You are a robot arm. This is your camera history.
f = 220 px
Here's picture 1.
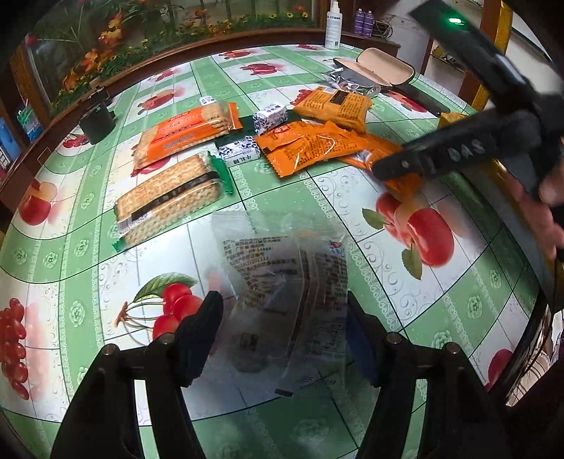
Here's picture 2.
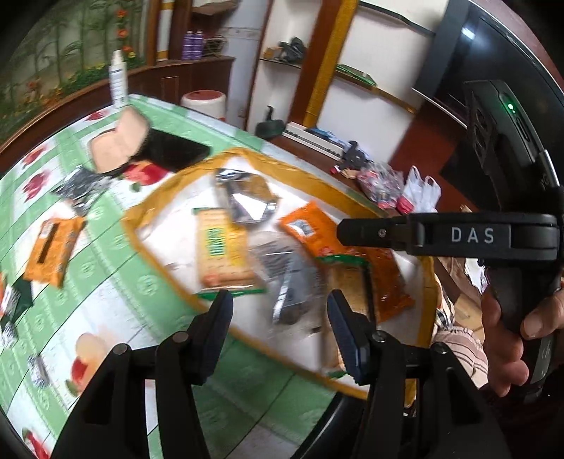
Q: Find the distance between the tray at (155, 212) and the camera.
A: About 19.5 cm
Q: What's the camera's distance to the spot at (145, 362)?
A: About 6.1 cm
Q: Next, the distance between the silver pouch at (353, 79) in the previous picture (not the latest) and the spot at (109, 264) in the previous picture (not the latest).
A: About 38.1 cm
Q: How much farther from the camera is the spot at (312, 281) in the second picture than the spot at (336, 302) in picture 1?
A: 7.9 cm
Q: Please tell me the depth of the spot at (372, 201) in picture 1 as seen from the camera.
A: About 16.4 cm
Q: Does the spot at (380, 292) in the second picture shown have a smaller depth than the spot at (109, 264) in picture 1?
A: Nope
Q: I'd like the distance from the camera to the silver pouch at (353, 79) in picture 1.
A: About 25.1 cm
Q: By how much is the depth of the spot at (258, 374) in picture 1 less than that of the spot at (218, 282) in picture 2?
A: 6.6 cm
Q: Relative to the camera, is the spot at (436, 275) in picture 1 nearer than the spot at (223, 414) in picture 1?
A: Nope
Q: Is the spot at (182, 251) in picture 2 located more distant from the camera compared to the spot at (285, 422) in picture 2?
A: Yep
